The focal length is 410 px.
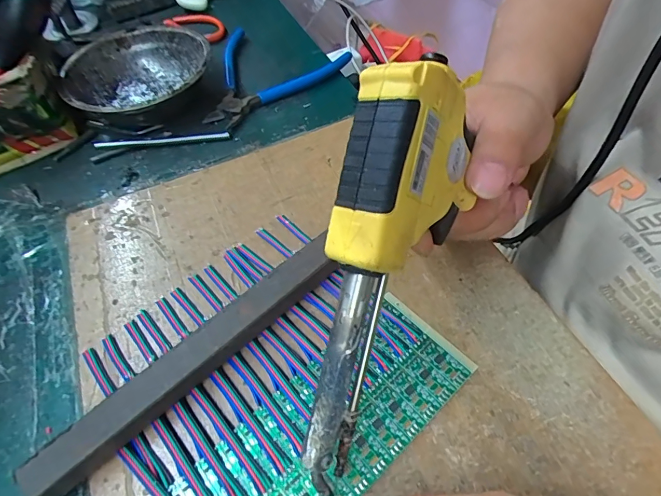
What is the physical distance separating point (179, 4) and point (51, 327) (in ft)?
1.317

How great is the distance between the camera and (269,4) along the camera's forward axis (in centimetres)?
48.0

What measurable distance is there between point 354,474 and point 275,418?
0.157ft

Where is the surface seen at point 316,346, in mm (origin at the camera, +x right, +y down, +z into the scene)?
(-8, 57, 234)

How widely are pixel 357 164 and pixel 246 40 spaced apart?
346 mm

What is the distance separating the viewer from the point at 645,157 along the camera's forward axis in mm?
229

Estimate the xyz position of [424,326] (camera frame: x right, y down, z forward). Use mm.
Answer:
(54, 45, 236)

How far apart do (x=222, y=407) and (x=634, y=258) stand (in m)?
0.236

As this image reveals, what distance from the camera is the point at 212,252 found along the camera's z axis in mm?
278

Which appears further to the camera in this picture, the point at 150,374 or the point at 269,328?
the point at 269,328

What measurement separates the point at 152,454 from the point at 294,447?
71mm

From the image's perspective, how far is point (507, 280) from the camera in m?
0.251

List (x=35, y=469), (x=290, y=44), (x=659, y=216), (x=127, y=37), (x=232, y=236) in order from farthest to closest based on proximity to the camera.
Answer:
(x=290, y=44), (x=127, y=37), (x=232, y=236), (x=659, y=216), (x=35, y=469)

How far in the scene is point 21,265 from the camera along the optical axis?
0.930ft

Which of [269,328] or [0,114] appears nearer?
[269,328]

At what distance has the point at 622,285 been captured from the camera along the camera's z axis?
8.68 inches

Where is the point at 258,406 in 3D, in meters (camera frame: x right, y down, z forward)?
(-0.038, 0.084, 0.217)

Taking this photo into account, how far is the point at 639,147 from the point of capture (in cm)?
23.0

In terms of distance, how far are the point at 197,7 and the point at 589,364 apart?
511 millimetres

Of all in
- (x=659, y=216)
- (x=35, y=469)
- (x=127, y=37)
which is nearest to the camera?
(x=35, y=469)

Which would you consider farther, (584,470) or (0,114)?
(0,114)

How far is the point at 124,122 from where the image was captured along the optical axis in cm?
35.1

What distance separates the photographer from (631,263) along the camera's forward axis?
0.725 ft
